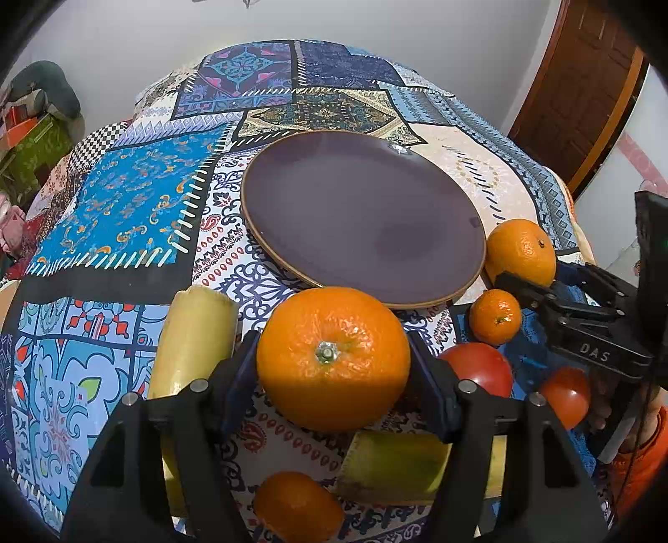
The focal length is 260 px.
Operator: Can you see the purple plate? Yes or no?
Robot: yes
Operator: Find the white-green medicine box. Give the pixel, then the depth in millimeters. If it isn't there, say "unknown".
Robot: unknown
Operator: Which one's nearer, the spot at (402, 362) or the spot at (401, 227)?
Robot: the spot at (402, 362)
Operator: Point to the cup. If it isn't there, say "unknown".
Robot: unknown
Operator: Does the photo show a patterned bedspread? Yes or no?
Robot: yes
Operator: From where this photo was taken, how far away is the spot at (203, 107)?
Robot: about 307 mm
